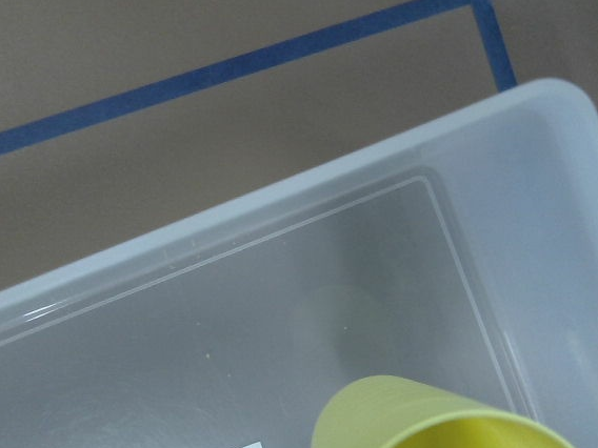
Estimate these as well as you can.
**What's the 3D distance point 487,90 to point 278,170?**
11 cm

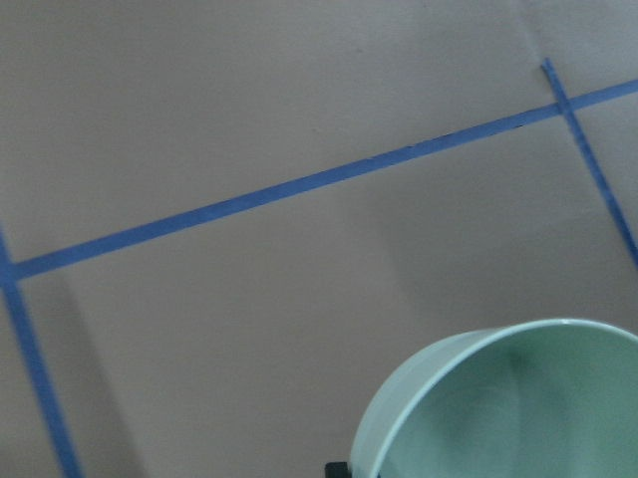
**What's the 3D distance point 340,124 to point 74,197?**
17 cm

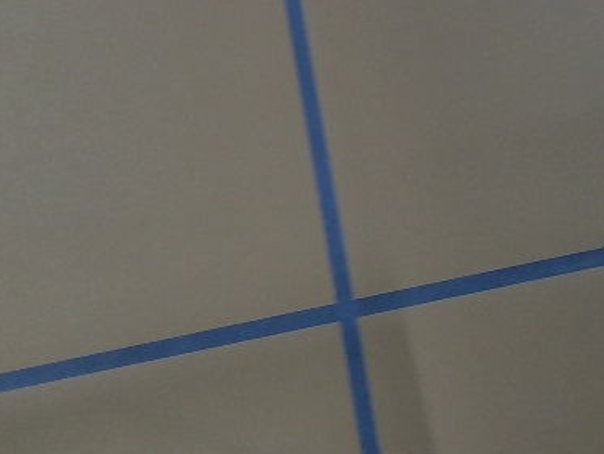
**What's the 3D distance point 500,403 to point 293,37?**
24 cm

